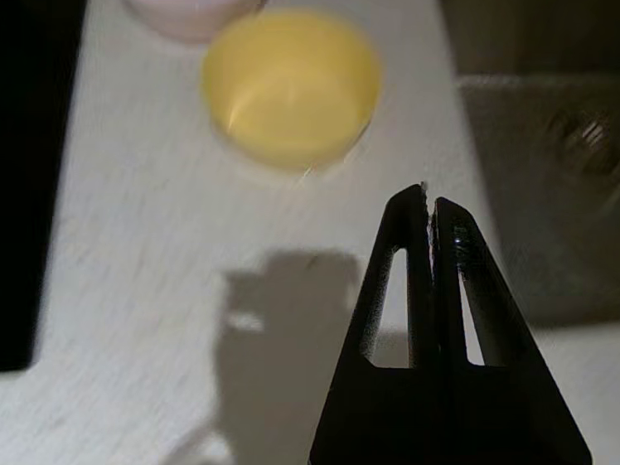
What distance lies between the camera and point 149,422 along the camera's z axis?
311 mm

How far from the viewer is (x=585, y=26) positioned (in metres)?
0.635

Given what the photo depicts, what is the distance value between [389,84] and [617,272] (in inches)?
14.37

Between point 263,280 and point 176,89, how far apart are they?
167 mm

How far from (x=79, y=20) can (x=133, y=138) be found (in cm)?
12.0

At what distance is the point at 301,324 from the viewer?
33.2 centimetres

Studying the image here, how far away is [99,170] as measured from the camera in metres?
0.381

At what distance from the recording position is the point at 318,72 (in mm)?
402

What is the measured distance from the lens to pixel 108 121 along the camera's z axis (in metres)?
0.398

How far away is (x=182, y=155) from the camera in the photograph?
1.266 feet

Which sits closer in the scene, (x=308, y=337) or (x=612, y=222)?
(x=308, y=337)

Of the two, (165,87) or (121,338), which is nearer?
(121,338)

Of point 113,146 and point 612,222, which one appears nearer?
point 113,146

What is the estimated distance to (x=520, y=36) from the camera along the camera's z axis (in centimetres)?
64.3

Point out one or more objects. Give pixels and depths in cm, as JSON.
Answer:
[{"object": "yellow bowl", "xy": [291, 85], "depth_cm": 40.5}]

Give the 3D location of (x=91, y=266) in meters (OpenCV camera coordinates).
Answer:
(-0.135, 0.021, 0.352)

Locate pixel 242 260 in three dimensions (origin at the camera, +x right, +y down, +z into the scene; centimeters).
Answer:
(-4.2, 1.8, 35.1)

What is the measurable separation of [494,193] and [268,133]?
0.335 metres
